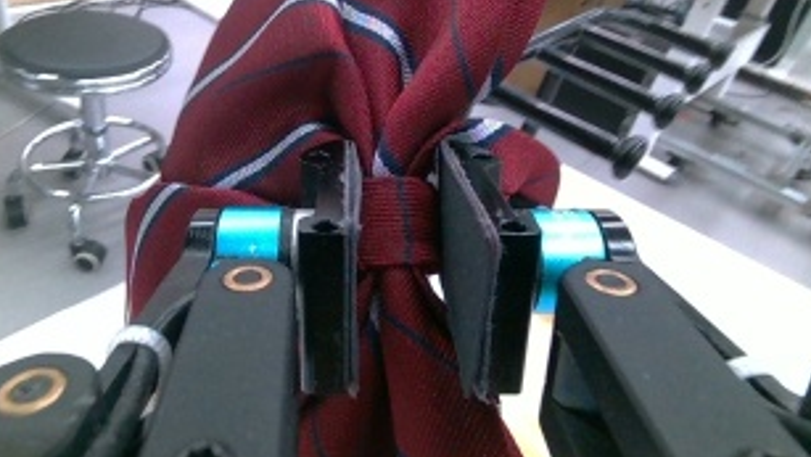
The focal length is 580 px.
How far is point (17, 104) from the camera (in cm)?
162.7
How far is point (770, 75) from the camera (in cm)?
260.7
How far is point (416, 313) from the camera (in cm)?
9.6
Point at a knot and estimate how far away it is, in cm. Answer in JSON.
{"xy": [400, 233], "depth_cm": 9.9}
